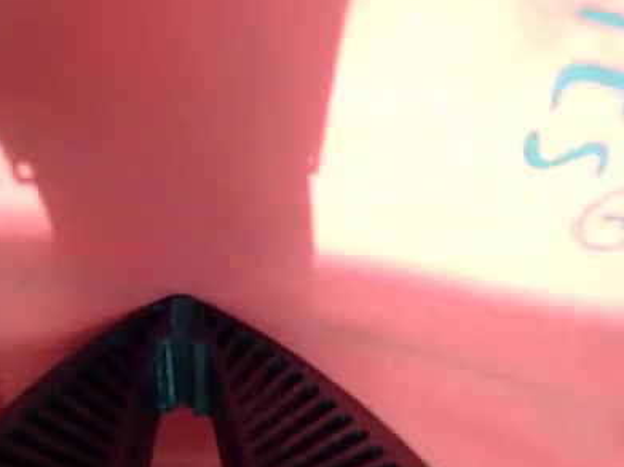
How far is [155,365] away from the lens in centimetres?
11.2

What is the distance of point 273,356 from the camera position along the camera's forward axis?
0.11 metres

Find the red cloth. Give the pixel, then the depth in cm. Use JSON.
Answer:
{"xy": [236, 86], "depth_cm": 10.7}

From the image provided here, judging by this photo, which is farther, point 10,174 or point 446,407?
point 446,407

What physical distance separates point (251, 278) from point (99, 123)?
0.04 metres

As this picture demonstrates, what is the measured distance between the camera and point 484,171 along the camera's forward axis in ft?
0.41

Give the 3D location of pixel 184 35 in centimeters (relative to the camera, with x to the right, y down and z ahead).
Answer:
(-1.8, -2.8, 10.2)

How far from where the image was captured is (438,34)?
110mm

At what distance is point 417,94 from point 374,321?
0.04 meters

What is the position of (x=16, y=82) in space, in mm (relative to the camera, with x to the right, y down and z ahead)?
(-42, -22, 100)

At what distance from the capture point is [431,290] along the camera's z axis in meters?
0.13

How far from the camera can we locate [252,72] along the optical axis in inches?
4.19

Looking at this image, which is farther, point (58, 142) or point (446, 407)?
point (446, 407)

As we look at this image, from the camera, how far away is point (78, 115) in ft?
0.34

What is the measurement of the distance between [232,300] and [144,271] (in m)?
0.02

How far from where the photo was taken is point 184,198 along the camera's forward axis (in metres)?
0.12

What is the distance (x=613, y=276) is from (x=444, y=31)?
6.1 centimetres
